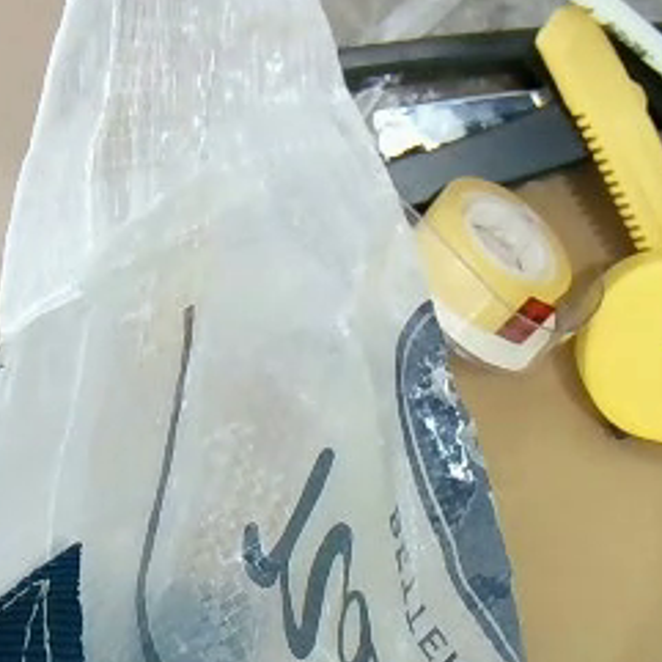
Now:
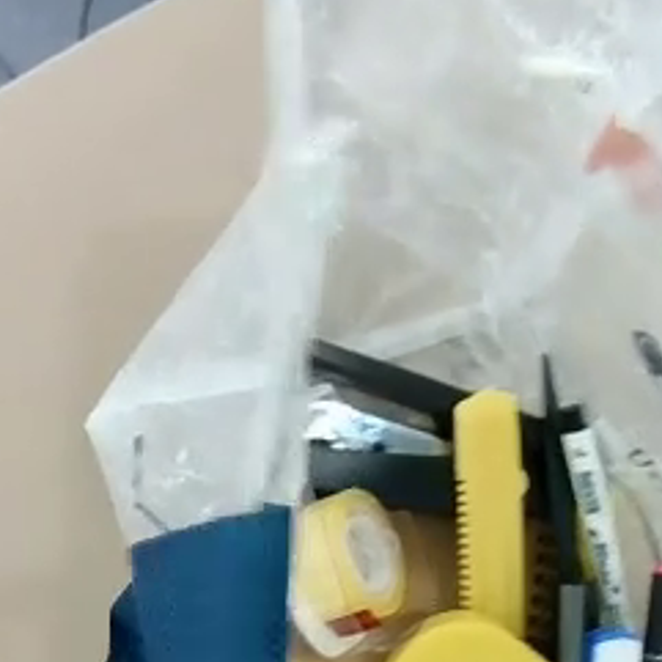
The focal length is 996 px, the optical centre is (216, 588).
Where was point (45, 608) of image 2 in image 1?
hidden
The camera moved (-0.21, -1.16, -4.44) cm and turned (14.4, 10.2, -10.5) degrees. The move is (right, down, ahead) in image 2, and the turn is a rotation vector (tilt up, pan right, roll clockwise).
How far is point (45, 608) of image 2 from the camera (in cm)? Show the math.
Match in image 1: hidden, so can't triangulate
Depth by eye ≈ 39.4 cm
